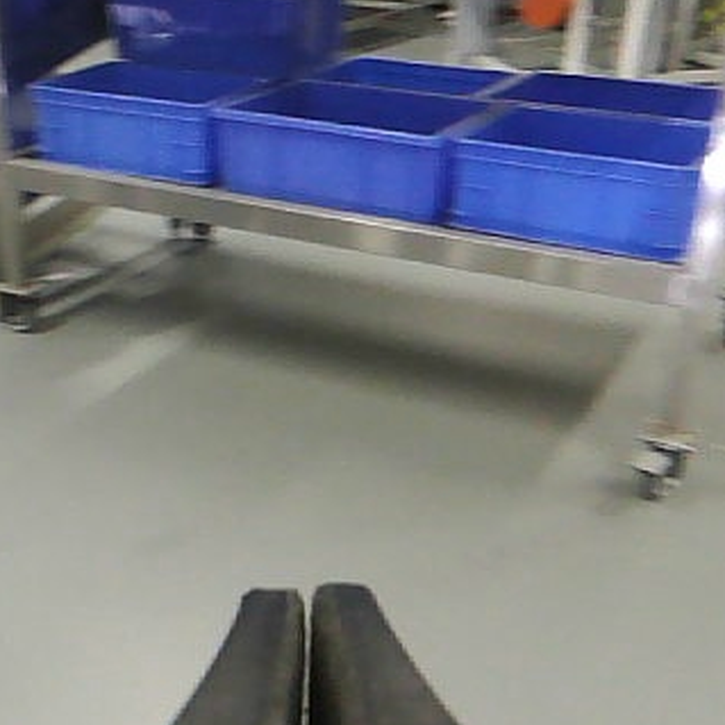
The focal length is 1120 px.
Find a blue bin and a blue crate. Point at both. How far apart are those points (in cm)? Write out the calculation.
Blue bin: pixel (251, 26), depth: about 252.4 cm
Blue crate: pixel (548, 176), depth: about 194.1 cm
Gap across the image: about 70.1 cm
Depth gap = 252.4 - 194.1 = 58.3 cm
Total distance = sqrt(gap across the image^2 + depth gap^2) = sqrt(70.1^2 + 58.3^2) = 91.2 cm
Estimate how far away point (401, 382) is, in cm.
236.2
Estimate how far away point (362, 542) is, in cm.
182.4
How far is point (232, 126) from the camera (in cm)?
217.9
